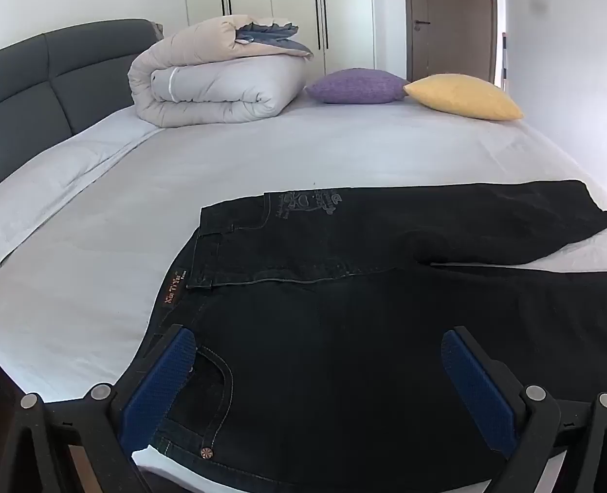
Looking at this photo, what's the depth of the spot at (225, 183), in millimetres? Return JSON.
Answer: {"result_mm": 764}
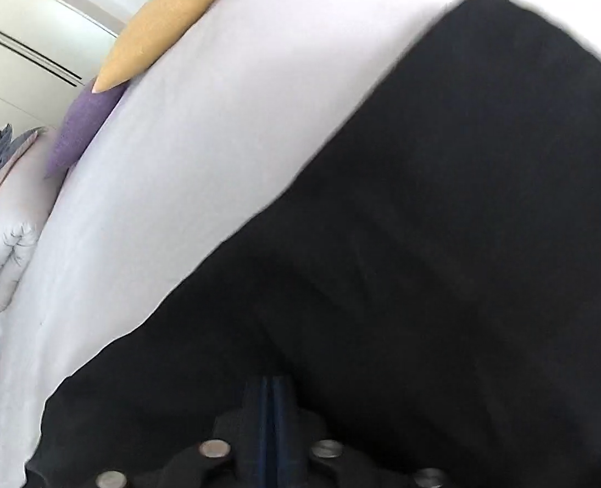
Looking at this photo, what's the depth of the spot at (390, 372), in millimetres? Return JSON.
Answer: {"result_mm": 110}
